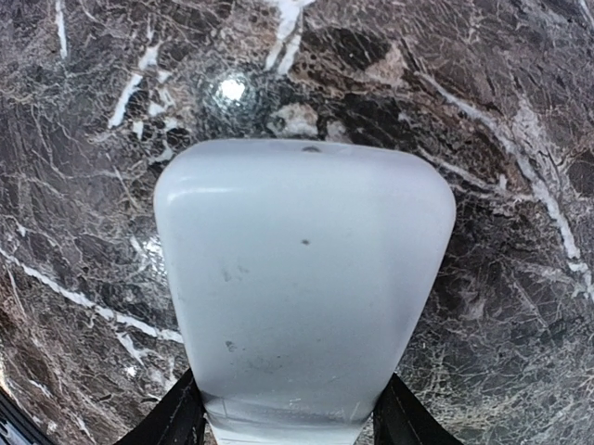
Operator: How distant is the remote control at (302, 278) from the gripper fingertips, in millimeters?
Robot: Roughly 57 millimeters.
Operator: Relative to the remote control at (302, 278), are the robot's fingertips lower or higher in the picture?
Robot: Lower.
